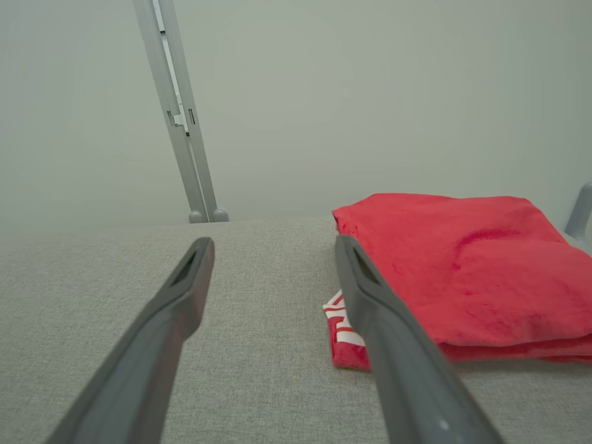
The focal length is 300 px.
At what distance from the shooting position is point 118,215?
2.706 ft

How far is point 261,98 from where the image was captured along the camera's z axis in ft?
2.24

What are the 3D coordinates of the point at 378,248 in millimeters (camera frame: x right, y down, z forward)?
(69, 23, 267)

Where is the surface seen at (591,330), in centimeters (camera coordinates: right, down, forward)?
(18.7, 6.9, 20.5)

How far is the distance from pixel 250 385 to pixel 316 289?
116 mm

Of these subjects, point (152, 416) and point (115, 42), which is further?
point (115, 42)

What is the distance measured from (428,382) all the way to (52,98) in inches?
36.79

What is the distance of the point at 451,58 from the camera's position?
65.2 cm

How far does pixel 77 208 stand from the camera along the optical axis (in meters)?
0.81

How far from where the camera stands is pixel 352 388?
0.733 feet

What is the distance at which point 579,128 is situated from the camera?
72.1 cm

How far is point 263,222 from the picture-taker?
0.47 meters

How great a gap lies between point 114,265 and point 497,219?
0.43m

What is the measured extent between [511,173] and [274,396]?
2.620ft

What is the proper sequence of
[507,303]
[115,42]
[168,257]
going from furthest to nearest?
1. [115,42]
2. [168,257]
3. [507,303]

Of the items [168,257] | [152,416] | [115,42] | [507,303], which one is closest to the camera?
[152,416]

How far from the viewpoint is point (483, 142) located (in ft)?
2.41

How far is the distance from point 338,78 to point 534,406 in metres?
0.63

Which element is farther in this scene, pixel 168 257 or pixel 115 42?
pixel 115 42

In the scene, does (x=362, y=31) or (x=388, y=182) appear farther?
(x=388, y=182)

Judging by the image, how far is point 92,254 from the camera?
0.40 meters

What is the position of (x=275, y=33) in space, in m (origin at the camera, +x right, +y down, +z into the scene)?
(-0.042, -0.392, 0.624)

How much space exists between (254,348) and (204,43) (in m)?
0.64
